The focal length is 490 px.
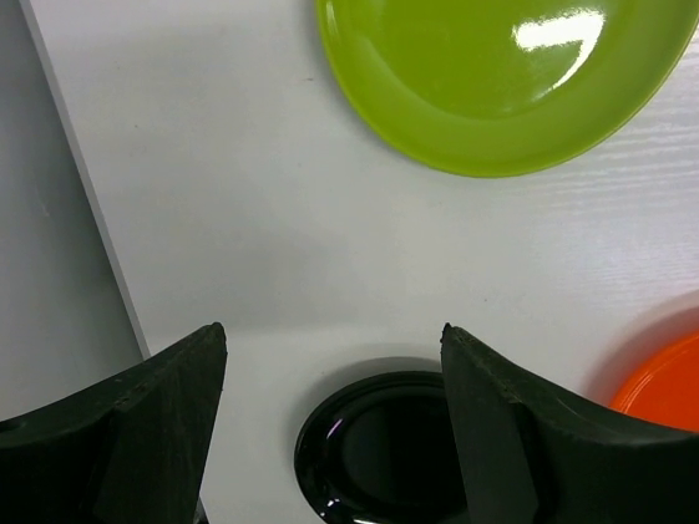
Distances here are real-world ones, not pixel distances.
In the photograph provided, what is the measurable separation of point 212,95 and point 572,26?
164 millimetres

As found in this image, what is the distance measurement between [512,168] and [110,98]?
0.198m

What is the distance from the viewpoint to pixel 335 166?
24.4cm

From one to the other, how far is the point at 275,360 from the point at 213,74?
161 mm

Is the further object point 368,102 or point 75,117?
point 75,117

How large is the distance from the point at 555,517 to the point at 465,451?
53mm

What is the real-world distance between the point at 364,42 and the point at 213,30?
71mm

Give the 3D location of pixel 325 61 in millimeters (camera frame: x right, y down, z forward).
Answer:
(-11, -92, 226)

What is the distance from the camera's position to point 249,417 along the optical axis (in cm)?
31.4

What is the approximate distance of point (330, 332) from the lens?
0.923 feet

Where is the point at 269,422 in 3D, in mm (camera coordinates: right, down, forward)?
(-52, 104, 313)

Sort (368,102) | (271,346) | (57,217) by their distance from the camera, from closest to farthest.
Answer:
(368,102), (271,346), (57,217)

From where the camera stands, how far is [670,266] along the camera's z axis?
24.2 cm

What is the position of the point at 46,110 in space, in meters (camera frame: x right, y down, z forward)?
(-0.183, -0.092, 0.296)

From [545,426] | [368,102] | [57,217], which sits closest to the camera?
[545,426]

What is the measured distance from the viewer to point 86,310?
12.92 inches

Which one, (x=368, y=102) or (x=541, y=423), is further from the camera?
(x=368, y=102)

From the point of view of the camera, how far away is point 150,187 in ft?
0.852

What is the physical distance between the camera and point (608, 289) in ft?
0.823

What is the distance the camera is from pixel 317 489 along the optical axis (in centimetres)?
30.8

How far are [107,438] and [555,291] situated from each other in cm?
23.0

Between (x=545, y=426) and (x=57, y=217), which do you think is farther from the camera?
(x=57, y=217)

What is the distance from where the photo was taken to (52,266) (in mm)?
313
